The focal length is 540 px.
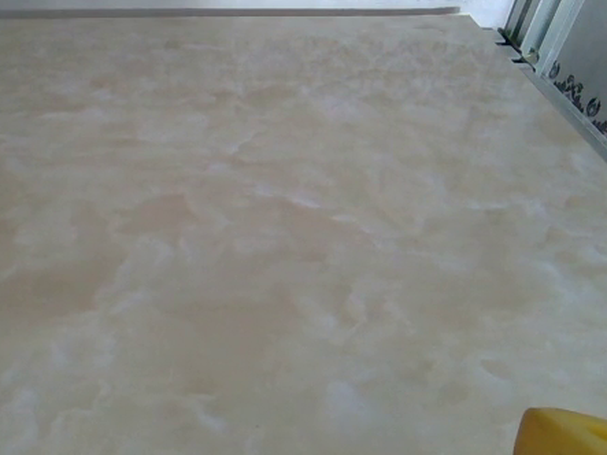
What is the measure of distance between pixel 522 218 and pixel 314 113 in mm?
131

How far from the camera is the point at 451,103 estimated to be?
1.164 ft

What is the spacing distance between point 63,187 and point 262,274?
11.2cm

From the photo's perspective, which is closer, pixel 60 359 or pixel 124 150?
pixel 60 359

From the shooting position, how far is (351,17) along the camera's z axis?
17.11 inches

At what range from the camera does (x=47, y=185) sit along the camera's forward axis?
25.8 cm

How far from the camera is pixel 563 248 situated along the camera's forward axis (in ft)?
0.881

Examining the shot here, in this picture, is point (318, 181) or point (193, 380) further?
point (318, 181)

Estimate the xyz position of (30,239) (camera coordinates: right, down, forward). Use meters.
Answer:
(-0.123, 0.005, 0.232)

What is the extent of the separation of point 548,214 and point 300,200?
12.7 centimetres

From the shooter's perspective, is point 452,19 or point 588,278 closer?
point 588,278

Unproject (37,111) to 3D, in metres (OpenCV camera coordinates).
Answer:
(-0.155, -0.068, 0.301)

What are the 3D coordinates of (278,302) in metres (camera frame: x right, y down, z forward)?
(-0.011, 0.031, 0.224)

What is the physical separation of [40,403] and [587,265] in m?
0.242

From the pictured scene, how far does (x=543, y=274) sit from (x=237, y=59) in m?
0.234

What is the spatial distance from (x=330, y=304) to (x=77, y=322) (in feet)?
0.337

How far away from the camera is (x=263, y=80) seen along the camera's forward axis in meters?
0.351

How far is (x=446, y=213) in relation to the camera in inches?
10.90

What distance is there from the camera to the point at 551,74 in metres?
0.483

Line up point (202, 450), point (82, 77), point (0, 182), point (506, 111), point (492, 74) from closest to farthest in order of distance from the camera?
point (202, 450) < point (0, 182) < point (82, 77) < point (506, 111) < point (492, 74)

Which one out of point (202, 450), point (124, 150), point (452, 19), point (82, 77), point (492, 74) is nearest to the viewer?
point (202, 450)

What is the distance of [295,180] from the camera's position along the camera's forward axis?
0.925 ft

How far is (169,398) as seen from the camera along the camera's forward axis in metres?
0.188
